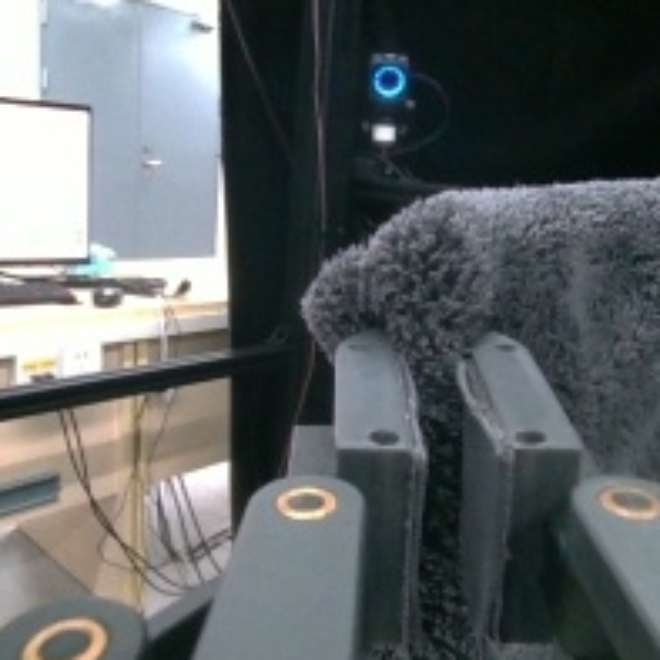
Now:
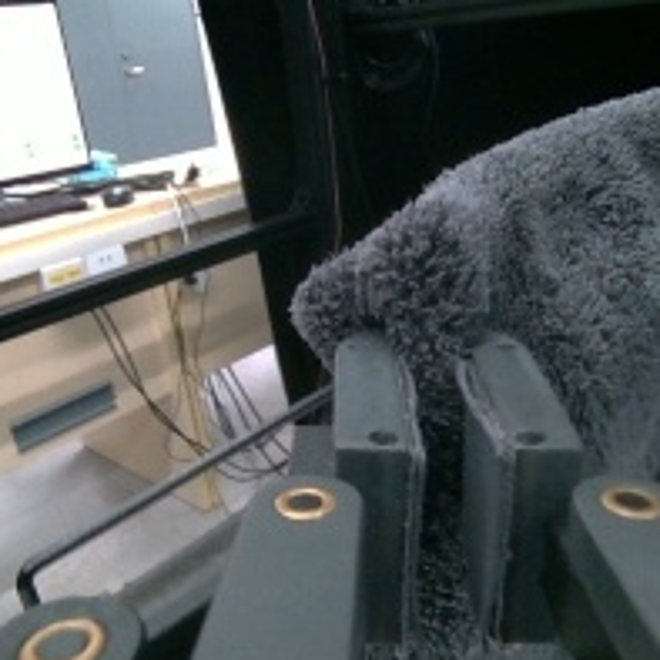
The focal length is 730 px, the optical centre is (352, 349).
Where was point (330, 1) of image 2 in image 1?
[340, 165]
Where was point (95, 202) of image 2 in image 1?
[84, 298]
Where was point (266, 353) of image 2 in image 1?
[219, 468]
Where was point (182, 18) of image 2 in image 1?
[206, 126]
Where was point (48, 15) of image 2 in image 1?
[81, 120]
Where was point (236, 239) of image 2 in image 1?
[213, 363]
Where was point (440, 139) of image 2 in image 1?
hidden
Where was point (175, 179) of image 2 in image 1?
[166, 289]
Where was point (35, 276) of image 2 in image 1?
[10, 360]
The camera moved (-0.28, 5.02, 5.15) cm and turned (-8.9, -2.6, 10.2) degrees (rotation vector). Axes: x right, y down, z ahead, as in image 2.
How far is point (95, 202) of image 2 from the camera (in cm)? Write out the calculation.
Match in image 1: (84, 298)
Lens distortion: small
With the camera's turn undone = (84, 298) rotated by (8.9, 2.6, -10.2) degrees = (102, 230)
Shift in y = 230 - 202 = 28 px
Pixels from centre = 230 - 349 = -119 px
Depth = (focal length × move down - pixels from centre × move ahead) / shift = (730 × 5.02 - (-119) × 5.15) / 28 = (3664.6 - (-612.85)) / 28 = 4277.45 / 28 = 152.8 cm
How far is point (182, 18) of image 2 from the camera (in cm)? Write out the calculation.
Match in image 1: (206, 126)
Lens distortion: small
With the camera's turn undone = (206, 126) rotated by (8.9, 2.6, -10.2) degrees = (183, 27)
Shift in y = 27 - 18 = 9 px, too small to triangulate
Depth by eye ≈ 501.0 cm
